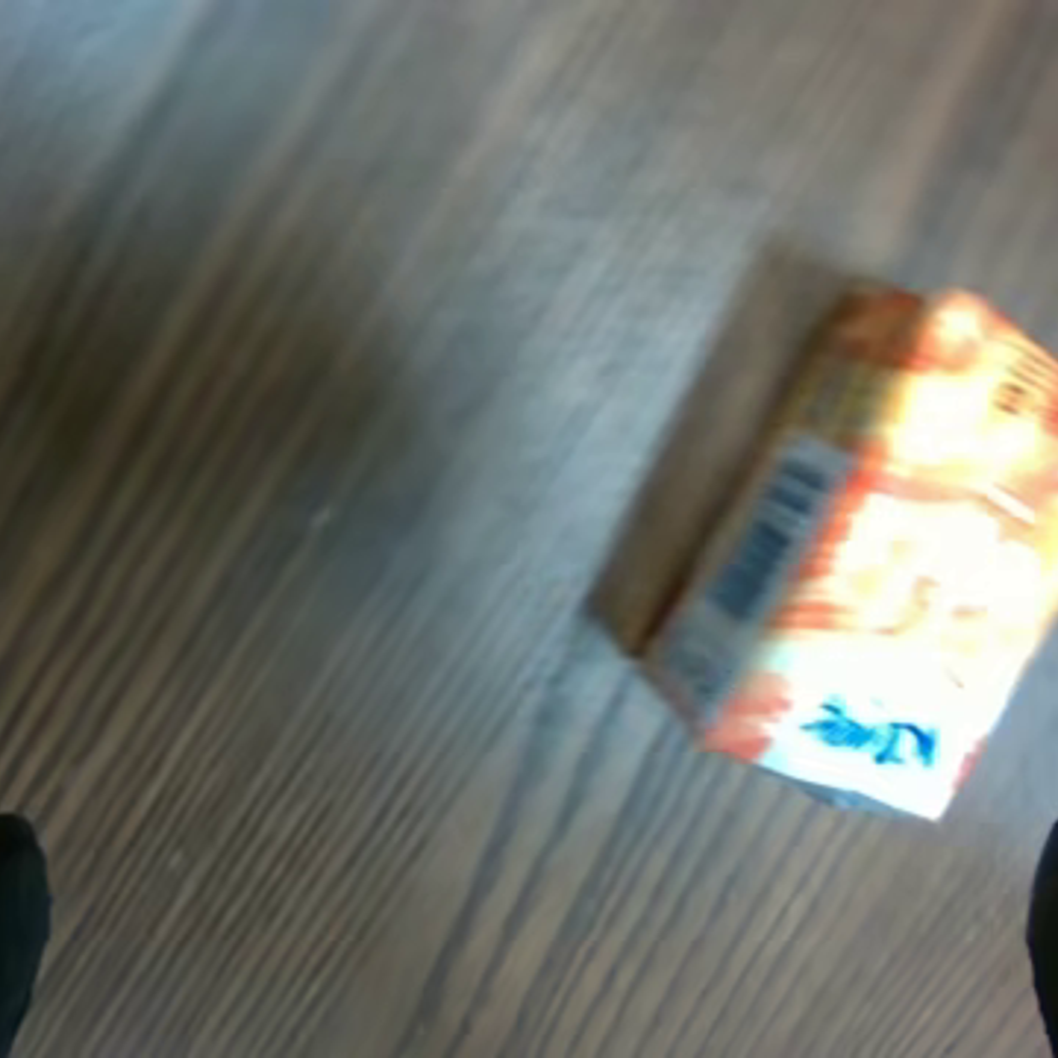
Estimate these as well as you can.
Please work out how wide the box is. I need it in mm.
53
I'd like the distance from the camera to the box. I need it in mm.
133
